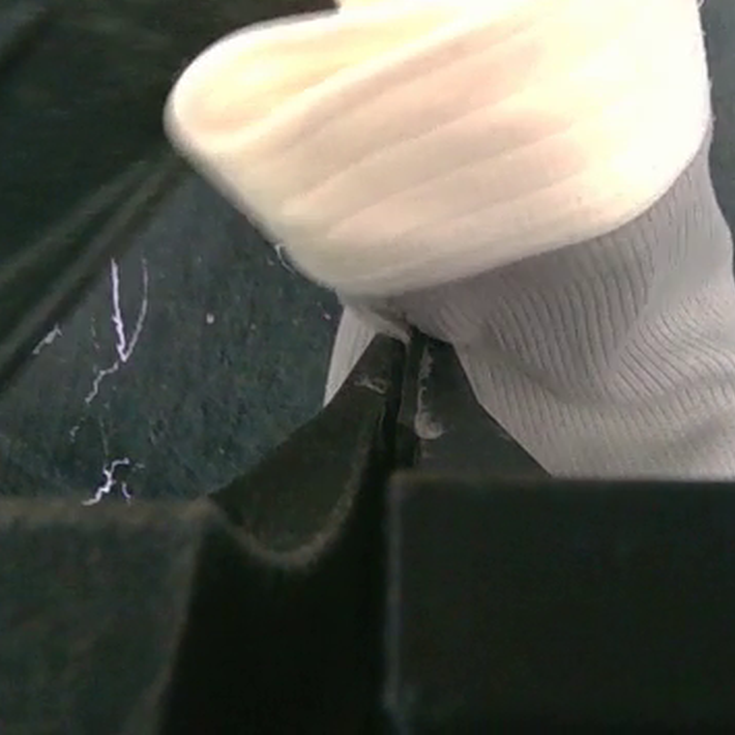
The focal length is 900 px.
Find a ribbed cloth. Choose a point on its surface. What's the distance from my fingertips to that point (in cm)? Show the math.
Where the fingertips would meet: at (407, 353), depth ~ 14.9 cm
Ribbed cloth: at (450, 133), depth ~ 10.0 cm
Ahead = object depth - fingertip depth = 10.0 - 14.9 = -4.9 cm
Right of the fingertips ~ 0.7 cm
Down from the fingertips ~ -3.0 cm
Straight-line distance = sqrt(ahead**2 + right**2 + down**2) = sqrt((-4.9)**2 + 0.7**2 + (-3.0)**2) = 5.8 cm
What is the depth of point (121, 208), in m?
0.096
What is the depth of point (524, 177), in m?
0.103
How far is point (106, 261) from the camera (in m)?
0.097
